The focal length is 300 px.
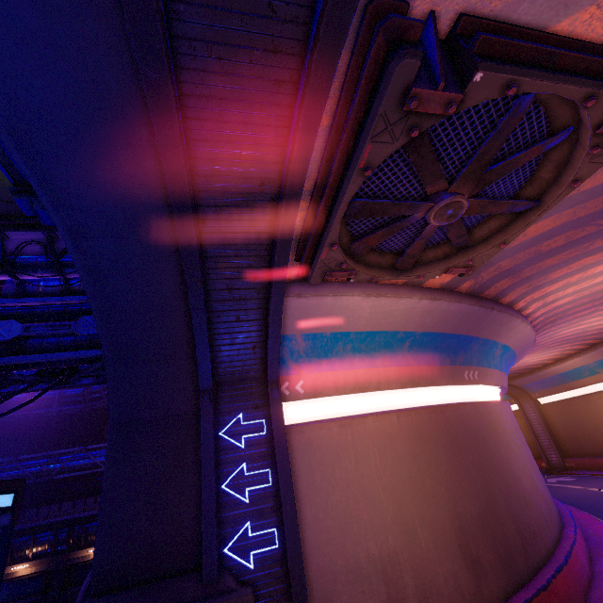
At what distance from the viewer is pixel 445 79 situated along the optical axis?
434cm

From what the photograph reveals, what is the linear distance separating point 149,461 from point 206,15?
9.88 metres

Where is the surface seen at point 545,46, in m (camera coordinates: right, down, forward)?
(3.51, -3.66, 4.32)

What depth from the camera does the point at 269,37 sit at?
12.6ft

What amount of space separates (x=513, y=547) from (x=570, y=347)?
26.4 m

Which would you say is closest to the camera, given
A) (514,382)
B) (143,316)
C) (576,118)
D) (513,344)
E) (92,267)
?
(576,118)

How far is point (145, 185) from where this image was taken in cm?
616

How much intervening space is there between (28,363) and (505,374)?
24364 mm

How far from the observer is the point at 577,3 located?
440 centimetres

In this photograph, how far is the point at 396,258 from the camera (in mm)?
9031

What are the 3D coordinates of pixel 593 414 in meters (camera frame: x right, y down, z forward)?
(32.52, 12.56, 33.62)

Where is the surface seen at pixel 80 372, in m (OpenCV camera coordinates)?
(-8.04, 2.59, 10.98)

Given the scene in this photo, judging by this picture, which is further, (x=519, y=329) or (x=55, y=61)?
(x=519, y=329)

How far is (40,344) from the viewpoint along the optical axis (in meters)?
10.5

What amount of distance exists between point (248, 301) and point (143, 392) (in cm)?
426

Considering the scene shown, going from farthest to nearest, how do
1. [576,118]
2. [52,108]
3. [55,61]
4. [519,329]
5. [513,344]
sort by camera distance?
[513,344], [519,329], [576,118], [52,108], [55,61]

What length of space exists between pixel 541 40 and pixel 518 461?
682 inches

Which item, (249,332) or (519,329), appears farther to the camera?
(519,329)

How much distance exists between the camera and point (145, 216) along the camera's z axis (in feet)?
22.2

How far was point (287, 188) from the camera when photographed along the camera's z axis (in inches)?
232

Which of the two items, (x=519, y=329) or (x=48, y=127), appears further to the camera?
(x=519, y=329)

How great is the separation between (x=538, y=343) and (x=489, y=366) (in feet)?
44.7

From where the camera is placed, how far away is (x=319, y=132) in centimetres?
576
